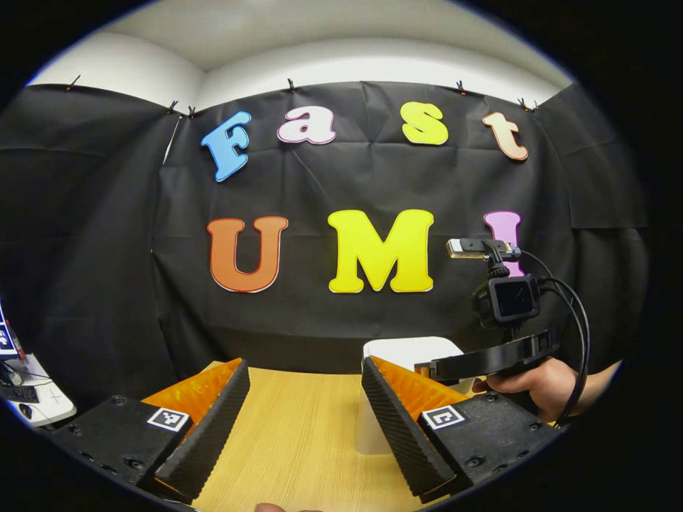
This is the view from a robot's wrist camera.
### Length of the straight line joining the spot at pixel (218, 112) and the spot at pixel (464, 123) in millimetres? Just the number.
1103

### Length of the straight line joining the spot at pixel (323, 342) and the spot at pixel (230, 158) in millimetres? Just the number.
856

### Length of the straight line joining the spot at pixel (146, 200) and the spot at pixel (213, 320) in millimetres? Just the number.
643

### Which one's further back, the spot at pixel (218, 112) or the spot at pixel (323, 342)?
spot at pixel (218, 112)

